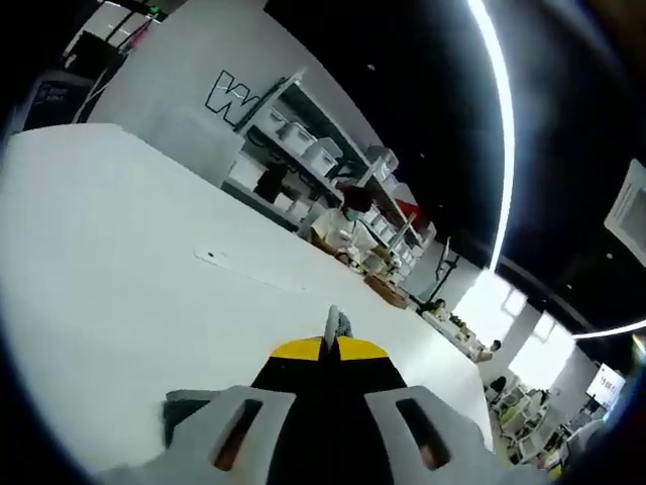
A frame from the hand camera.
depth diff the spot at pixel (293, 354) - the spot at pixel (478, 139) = -195 cm.
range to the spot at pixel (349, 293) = 56 cm.
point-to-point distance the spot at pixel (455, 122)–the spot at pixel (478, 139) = 40 cm.
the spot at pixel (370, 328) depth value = 39 cm.
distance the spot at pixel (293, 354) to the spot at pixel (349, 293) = 49 cm.
